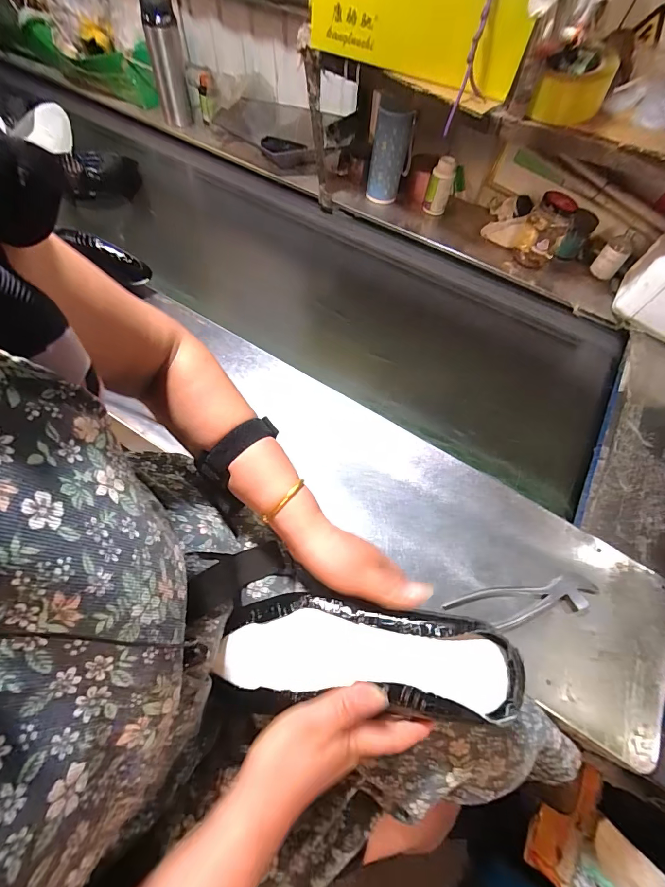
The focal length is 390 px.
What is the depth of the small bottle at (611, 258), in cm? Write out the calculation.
Opposite edges: (631, 230), (596, 279)
Actual span ≈ 12.6 cm
Span in the image = √((631 - 596)² + (279 - 230)²) = 60 px
Depth = focal length × actual span / span in the image = 390 × 12.6 / 60 = 81.9 cm
